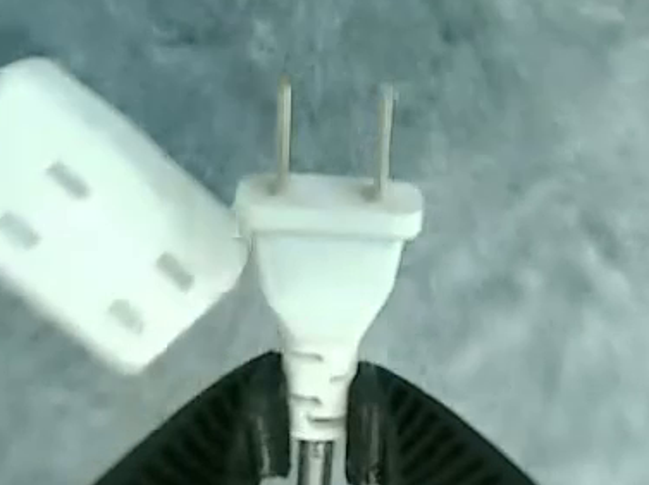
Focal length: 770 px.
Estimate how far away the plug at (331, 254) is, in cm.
11.3
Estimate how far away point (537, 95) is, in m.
0.14
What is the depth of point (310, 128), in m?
0.14
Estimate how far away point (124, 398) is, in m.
0.15
